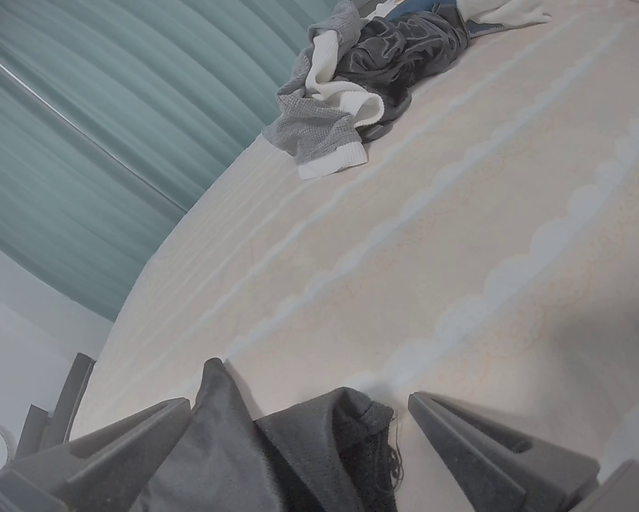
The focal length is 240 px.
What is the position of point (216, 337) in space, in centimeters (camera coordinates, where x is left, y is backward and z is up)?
(9.7, -20.6, -7.7)

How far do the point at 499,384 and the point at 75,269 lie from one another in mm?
2671

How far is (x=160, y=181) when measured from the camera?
1388 millimetres

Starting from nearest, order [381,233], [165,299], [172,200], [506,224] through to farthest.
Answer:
[506,224] < [381,233] < [165,299] < [172,200]

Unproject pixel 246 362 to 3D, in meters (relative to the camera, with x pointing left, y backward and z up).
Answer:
(0.052, -0.159, -0.078)

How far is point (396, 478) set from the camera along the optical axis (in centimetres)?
6.7

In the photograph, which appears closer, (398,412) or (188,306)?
(398,412)

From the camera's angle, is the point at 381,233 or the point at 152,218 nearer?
the point at 381,233

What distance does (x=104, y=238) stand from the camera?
4.828 ft

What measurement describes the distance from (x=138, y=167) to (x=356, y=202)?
1.727 meters

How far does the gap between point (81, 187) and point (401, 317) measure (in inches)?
83.66

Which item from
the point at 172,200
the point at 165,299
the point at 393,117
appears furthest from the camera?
the point at 172,200

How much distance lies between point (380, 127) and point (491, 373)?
239mm

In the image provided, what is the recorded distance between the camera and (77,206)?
1265 mm

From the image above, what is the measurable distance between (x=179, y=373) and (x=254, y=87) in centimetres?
152.4

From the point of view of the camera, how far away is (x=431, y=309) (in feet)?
0.345

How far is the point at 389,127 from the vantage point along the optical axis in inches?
9.30

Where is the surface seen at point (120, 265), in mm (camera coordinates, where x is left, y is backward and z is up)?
(1706, -1650, -43)

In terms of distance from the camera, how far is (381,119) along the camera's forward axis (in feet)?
0.768

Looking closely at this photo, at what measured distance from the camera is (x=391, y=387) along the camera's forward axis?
3.70 inches

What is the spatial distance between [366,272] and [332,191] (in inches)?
4.58

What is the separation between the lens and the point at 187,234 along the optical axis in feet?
2.372

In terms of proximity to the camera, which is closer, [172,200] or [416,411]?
[416,411]
